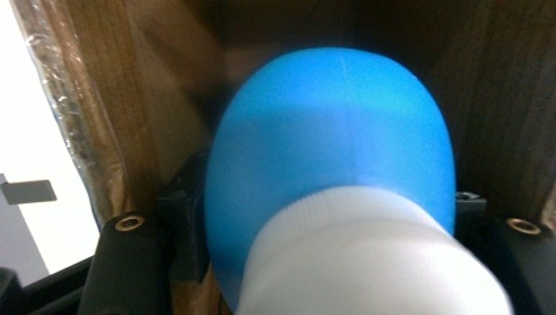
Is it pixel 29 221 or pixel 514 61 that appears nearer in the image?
pixel 514 61

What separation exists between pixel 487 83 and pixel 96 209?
0.10 metres

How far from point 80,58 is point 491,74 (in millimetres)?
97

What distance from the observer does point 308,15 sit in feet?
0.63

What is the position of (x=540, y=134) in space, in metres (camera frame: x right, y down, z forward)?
(0.060, -0.005, 0.065)

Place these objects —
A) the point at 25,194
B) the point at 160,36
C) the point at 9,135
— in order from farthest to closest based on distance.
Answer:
1. the point at 25,194
2. the point at 9,135
3. the point at 160,36

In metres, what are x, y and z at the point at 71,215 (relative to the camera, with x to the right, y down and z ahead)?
(-0.199, 0.056, 0.271)

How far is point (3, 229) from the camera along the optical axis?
277 mm

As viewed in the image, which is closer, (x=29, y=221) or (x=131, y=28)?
(x=131, y=28)

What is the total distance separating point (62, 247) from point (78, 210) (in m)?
0.05

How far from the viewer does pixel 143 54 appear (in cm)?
7.6

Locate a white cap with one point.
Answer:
[366, 261]

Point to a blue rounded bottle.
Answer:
(328, 143)

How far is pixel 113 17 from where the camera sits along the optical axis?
0.06 meters

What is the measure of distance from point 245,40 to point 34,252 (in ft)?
0.99

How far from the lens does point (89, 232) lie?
277 mm

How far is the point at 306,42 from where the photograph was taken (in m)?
0.20

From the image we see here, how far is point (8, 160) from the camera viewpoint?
0.25m

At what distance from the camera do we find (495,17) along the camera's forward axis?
75mm
